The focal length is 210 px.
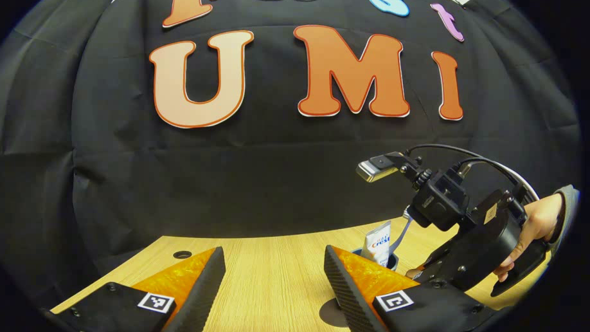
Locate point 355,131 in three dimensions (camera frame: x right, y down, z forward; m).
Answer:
(0.177, -0.111, 0.570)

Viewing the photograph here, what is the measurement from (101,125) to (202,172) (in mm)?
355

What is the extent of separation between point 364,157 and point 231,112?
0.409m

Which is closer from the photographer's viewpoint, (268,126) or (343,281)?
(343,281)

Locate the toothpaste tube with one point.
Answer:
[378, 243]

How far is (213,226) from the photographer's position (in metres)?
0.569

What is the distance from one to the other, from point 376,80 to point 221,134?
0.481 meters

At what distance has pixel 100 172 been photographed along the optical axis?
38.7 cm

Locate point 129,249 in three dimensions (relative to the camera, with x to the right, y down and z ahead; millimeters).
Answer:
(-547, 331, 473)

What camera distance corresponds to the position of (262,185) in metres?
0.562

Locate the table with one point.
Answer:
[272,323]

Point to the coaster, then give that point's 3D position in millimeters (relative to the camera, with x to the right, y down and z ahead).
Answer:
(331, 313), at (79, 311, 288)

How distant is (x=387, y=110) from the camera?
567mm

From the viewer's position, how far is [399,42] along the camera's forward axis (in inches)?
20.17

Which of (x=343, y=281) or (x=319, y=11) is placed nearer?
(x=343, y=281)

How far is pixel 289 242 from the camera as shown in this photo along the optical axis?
23.27 inches

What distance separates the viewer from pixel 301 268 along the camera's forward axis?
1.504ft

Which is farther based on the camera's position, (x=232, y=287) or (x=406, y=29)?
(x=406, y=29)

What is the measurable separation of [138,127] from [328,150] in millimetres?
558

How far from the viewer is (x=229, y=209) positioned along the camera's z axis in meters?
0.563
